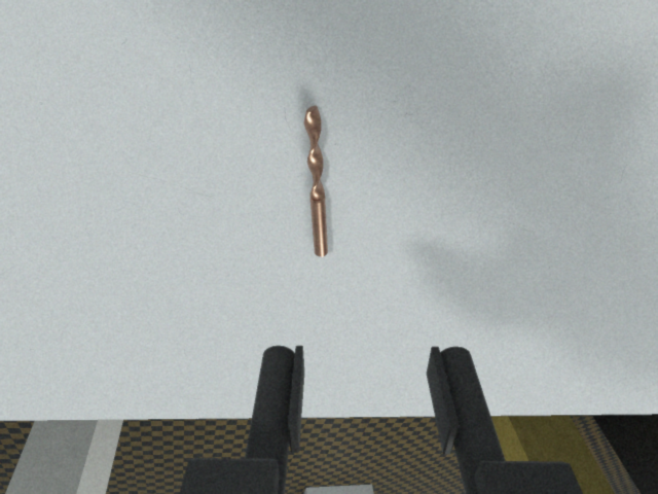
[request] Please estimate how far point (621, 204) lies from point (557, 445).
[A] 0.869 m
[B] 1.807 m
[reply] [B]
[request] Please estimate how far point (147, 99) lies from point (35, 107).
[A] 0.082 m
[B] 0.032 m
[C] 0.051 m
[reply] [C]
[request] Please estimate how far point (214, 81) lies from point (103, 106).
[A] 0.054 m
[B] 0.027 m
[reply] [A]
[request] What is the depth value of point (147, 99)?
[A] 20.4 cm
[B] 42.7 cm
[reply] [A]
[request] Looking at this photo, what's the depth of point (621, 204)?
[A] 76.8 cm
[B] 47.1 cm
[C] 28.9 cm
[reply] [C]
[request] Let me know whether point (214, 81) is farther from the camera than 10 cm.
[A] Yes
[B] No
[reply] [A]
